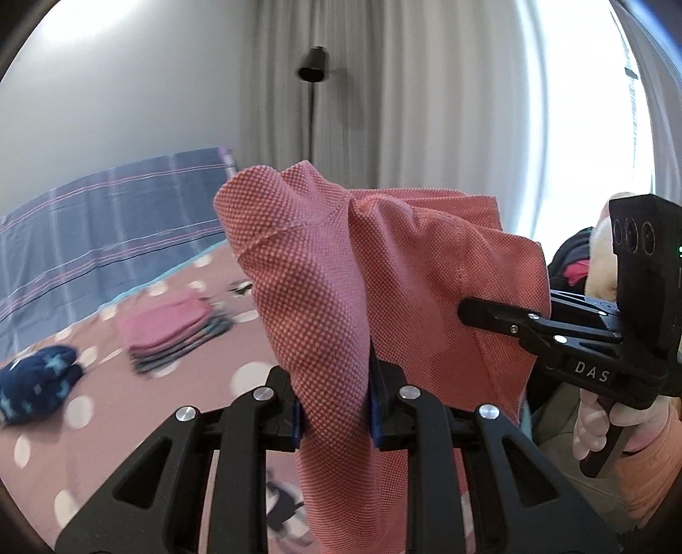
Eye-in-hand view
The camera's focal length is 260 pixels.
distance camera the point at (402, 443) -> Approximately 6.4 cm.
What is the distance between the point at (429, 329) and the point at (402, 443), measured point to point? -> I'd say 8.1 cm.
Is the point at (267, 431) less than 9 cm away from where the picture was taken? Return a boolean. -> true
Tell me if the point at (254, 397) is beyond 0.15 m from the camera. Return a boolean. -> false
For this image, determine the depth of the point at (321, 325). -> Approximately 7.6 cm.
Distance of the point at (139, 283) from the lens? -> 76.6 cm.
